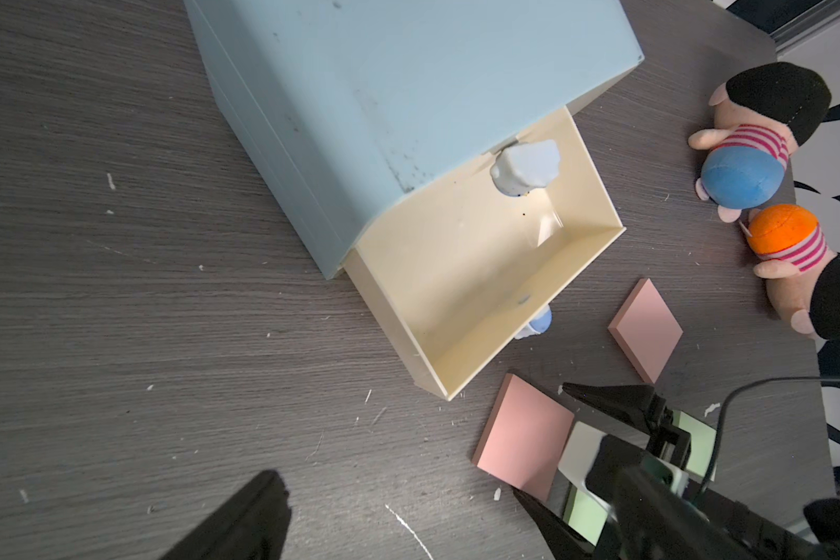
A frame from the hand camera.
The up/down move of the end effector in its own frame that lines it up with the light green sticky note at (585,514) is 23.6 cm down.
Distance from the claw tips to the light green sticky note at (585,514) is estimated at 30.5 cm.
